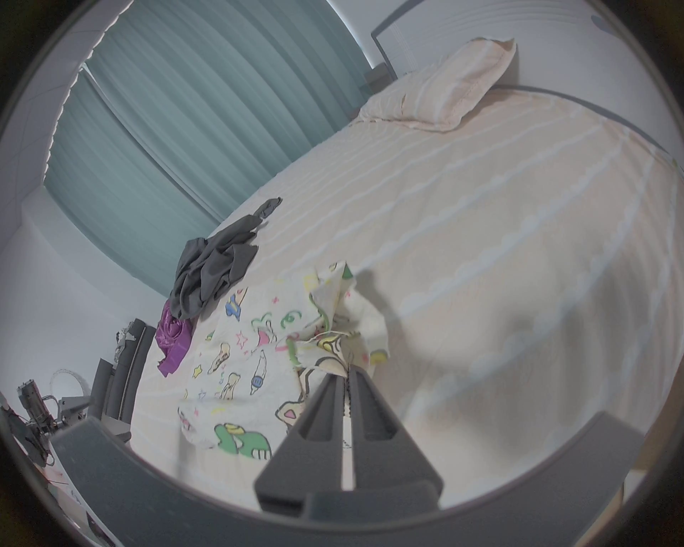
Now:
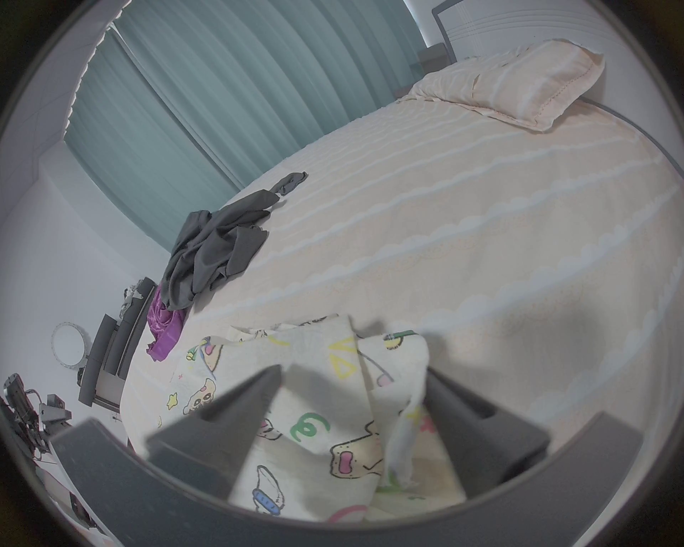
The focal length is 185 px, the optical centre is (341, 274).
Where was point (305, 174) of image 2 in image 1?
[280, 199]
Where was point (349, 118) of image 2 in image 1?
[311, 144]
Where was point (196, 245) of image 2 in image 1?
[200, 264]
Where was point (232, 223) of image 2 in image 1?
[227, 243]
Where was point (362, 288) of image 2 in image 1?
[326, 257]
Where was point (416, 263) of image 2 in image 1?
[355, 236]
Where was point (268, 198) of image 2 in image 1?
[254, 221]
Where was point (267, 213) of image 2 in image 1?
[253, 233]
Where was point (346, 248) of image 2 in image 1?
[315, 239]
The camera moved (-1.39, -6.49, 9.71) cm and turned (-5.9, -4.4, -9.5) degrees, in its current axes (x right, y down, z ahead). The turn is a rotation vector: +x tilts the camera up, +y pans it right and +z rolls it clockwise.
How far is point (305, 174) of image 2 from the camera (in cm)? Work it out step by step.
Same point in image 1: (280, 199)
Lens distortion: too large to triangulate
Depth ≈ 46.3 cm
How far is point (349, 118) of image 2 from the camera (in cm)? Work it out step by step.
Same point in image 1: (311, 144)
Lens distortion: too large to triangulate
Depth ≈ 104.4 cm
